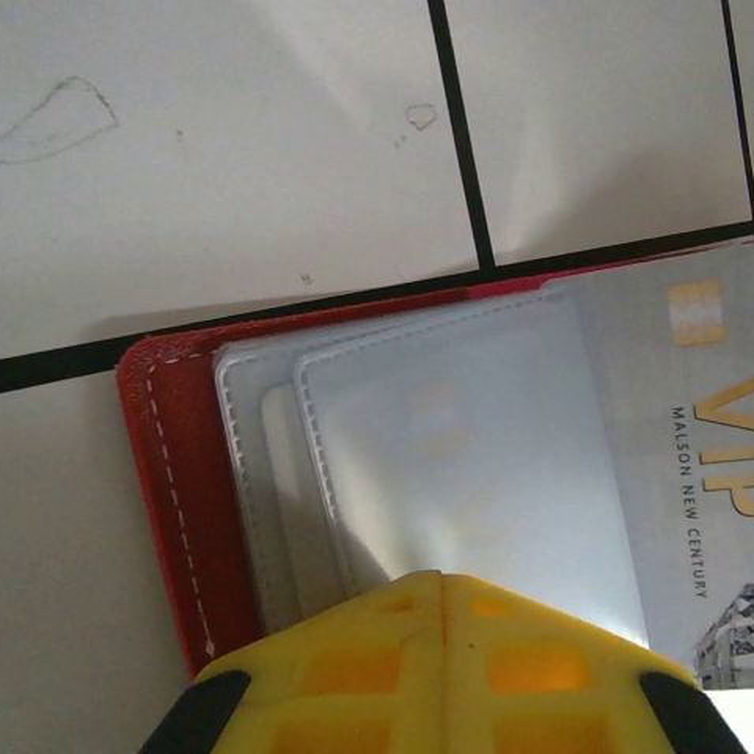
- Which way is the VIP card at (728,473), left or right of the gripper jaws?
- right
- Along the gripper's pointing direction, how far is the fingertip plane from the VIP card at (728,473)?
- 1 inch
